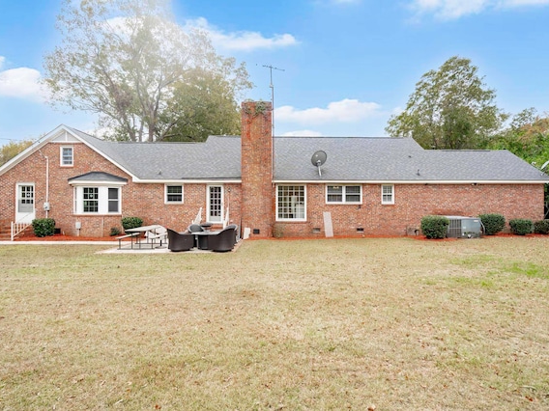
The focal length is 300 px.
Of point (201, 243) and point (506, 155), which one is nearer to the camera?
point (201, 243)

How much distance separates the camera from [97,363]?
352 centimetres

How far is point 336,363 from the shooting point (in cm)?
354

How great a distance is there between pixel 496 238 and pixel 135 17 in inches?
1430

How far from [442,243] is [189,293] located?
12.1 metres

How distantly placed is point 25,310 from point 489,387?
6991 millimetres

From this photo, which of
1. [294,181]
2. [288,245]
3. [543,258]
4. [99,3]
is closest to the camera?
[543,258]

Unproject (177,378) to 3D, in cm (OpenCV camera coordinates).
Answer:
(-104, 185, 321)

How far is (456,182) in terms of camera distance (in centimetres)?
1743

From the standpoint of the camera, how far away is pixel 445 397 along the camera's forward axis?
9.52 feet

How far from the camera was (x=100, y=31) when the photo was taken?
1166 inches

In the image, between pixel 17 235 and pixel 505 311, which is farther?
pixel 17 235

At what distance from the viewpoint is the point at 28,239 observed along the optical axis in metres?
15.7

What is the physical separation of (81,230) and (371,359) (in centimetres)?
1755

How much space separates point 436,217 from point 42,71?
116 ft

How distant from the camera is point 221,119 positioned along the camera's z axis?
32.3 metres

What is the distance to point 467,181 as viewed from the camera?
1736cm

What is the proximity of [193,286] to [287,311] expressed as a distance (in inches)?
105

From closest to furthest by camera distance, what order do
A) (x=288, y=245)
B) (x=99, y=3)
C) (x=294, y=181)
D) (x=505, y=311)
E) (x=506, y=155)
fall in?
(x=505, y=311)
(x=288, y=245)
(x=294, y=181)
(x=506, y=155)
(x=99, y=3)

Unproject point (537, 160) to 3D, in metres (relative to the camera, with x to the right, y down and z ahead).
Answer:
(18.42, -3.14, 21.26)

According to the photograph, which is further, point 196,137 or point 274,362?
point 196,137

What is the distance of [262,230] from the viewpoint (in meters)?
16.3

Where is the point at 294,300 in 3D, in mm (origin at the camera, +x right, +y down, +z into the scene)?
(383, 1850, 5855)
